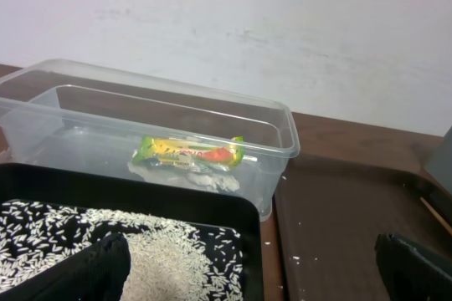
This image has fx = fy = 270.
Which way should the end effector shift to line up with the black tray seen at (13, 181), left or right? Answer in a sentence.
To grasp the black tray seen at (13, 181), the jaws have to slide left.
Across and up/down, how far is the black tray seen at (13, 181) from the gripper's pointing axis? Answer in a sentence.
To center the black tray seen at (13, 181) on the tool axis, the gripper moves 0.238 metres to the left and 0.074 metres down.
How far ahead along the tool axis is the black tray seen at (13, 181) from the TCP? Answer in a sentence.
The forward distance from the fingertips along the gripper's pointing direction to the black tray seen at (13, 181) is 0.158 metres.
